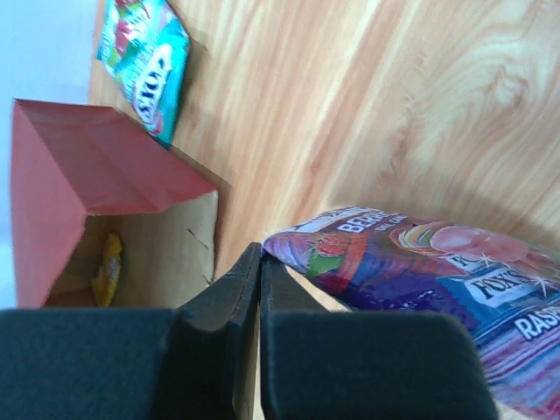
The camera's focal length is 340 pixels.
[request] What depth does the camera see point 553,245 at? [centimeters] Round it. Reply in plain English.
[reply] Looking through the camera, point 553,245 is about 17 centimeters away.
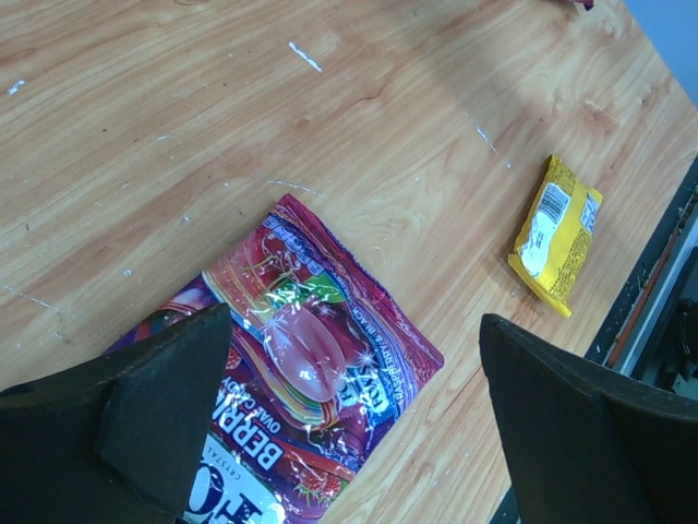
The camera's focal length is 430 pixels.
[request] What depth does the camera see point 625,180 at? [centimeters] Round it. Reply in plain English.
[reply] Looking through the camera, point 625,180 is about 39 centimeters away.
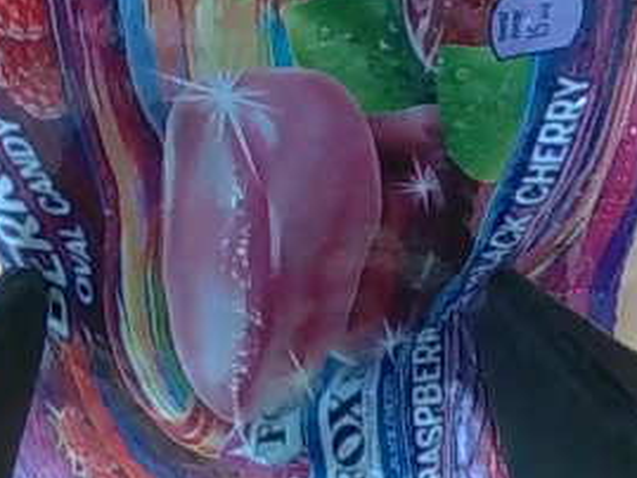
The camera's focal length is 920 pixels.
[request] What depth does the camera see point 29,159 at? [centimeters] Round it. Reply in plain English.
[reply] Looking through the camera, point 29,159 is about 13 centimeters away.
